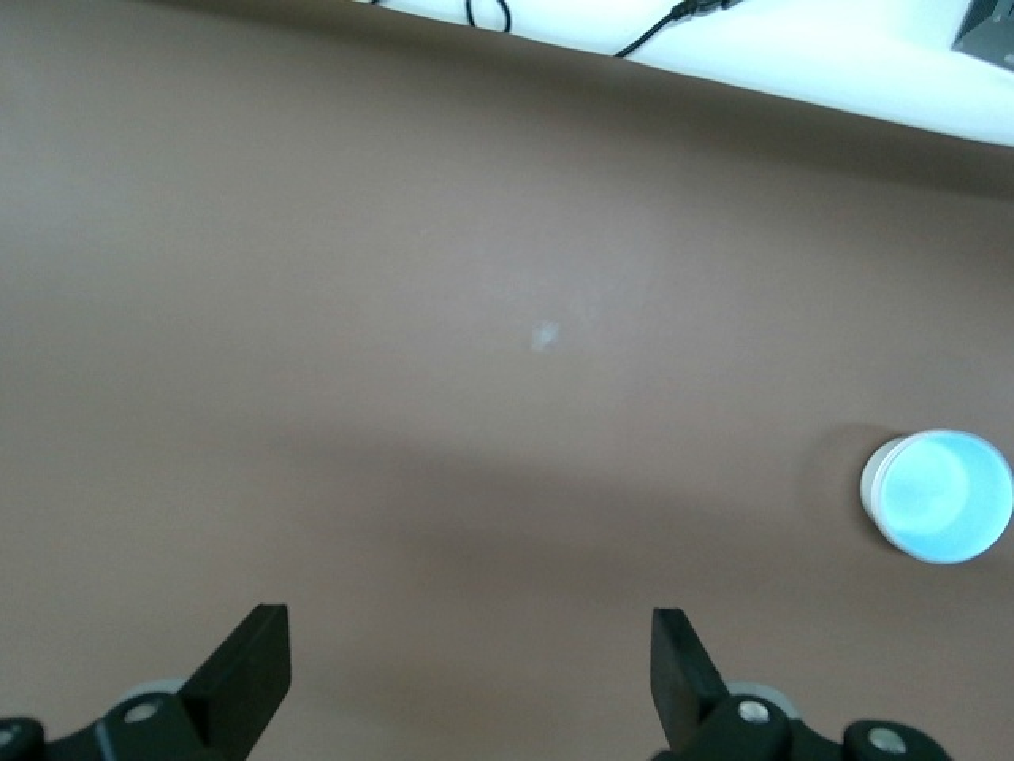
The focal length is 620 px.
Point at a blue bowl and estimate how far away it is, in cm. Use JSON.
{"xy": [943, 500], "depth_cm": 59.5}
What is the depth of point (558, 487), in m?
0.622
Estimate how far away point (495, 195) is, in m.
0.613
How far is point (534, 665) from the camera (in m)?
0.631
